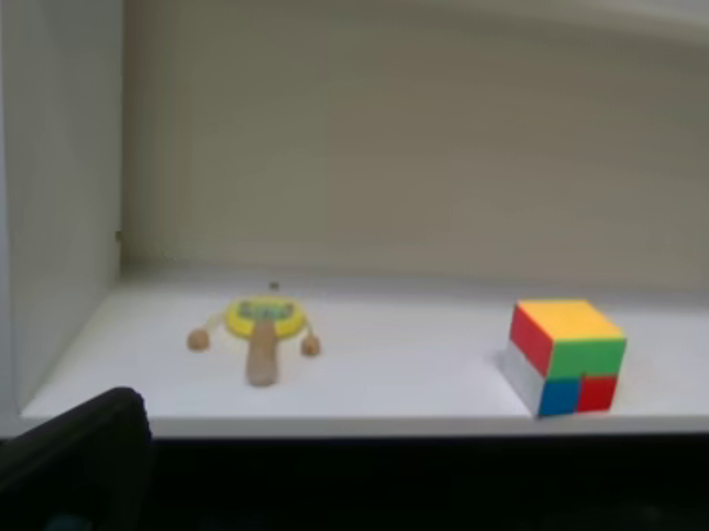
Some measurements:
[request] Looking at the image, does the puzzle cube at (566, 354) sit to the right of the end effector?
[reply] Yes.
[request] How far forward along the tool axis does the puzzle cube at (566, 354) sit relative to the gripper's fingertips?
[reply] Roughly 0.199 m.
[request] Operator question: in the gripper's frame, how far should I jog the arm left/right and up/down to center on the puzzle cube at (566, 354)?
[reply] Right by 0.063 m, then down by 0.162 m.
